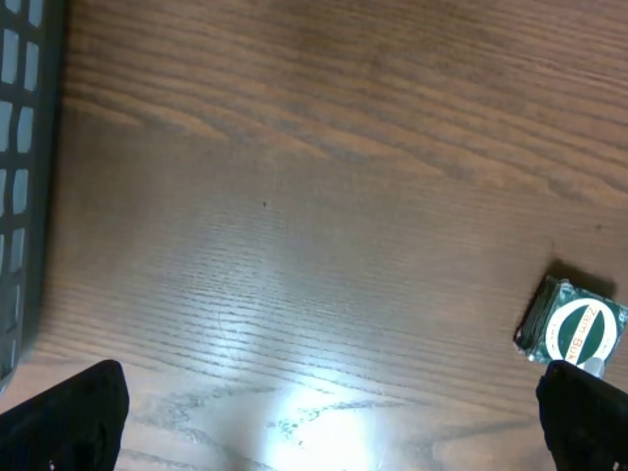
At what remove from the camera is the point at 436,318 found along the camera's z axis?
0.329 metres

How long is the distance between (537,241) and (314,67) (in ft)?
0.697

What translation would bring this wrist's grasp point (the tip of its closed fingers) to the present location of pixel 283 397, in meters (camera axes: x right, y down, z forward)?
(-0.027, 0.094, 0.241)

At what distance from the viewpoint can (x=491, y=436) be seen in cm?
34.4

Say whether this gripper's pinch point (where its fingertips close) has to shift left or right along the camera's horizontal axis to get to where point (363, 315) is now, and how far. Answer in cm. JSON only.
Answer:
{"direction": "right", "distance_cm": 3.6}

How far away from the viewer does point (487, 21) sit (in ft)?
0.977

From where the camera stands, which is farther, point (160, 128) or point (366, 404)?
point (366, 404)

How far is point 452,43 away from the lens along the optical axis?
0.983 ft

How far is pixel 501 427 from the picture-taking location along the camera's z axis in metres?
0.343

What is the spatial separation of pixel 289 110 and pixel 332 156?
0.147ft

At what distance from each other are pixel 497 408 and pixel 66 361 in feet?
1.127

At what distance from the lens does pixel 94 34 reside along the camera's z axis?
29.6 cm

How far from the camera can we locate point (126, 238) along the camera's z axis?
0.317m

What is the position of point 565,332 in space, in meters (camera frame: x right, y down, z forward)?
(0.186, 0.072, 0.304)

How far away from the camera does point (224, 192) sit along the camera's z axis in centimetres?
31.3

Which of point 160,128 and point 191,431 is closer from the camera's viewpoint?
point 160,128

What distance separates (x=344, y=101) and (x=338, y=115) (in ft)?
0.037

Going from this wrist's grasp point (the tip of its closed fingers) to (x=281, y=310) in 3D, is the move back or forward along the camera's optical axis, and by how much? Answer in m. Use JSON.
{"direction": "forward", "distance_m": 0.231}

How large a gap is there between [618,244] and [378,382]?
0.714ft

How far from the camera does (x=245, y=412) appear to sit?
0.337m

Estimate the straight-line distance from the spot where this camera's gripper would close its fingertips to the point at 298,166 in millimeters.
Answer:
232

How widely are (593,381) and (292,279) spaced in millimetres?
254

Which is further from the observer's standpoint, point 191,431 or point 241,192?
point 191,431

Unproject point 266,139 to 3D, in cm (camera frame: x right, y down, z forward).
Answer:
(-3.4, -6.9, 30.7)

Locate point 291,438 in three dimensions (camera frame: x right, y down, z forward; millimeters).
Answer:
(-18, 164, 341)
